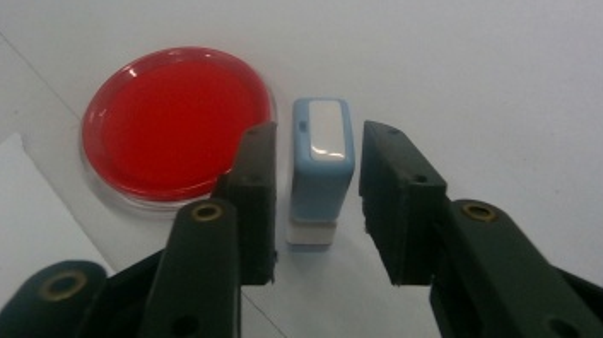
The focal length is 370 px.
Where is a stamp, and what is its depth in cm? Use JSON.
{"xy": [320, 169], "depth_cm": 7.9}
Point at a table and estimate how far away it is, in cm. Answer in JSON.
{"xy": [479, 38], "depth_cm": 19.8}
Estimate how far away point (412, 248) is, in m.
0.07
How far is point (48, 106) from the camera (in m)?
0.17
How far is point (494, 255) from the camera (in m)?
0.06
